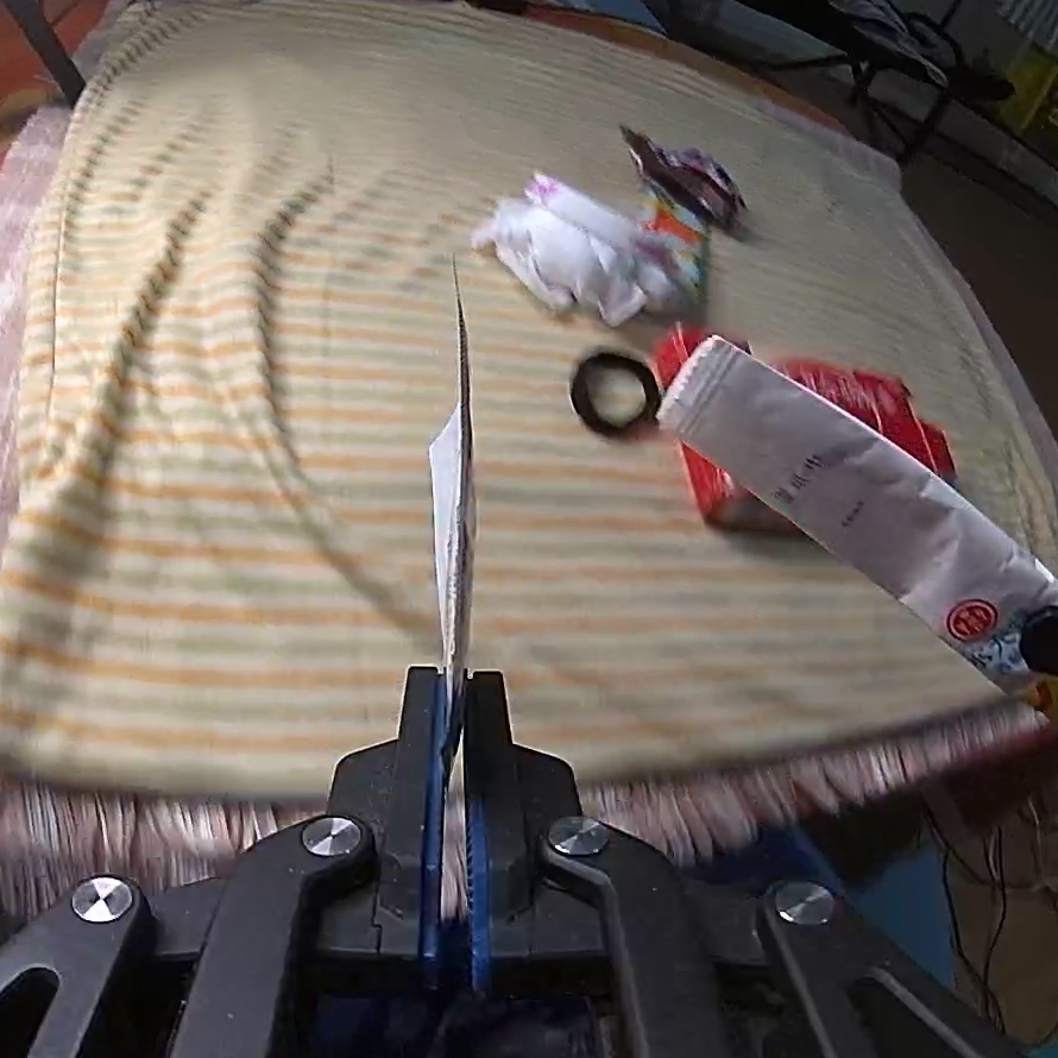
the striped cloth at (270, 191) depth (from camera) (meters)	0.28
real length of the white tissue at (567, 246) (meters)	0.08
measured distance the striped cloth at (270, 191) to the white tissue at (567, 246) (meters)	0.13
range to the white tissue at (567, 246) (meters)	0.27
